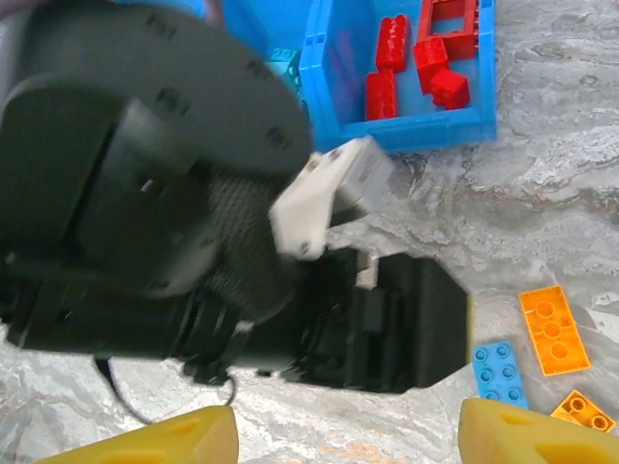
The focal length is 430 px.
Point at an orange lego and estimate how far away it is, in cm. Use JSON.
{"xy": [559, 348], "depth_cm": 30.5}
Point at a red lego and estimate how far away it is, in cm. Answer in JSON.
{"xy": [395, 29], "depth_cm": 46.7}
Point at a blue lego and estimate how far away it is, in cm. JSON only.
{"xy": [499, 380], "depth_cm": 31.5}
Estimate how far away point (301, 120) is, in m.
0.120
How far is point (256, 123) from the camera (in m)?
0.107
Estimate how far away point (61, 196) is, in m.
0.097
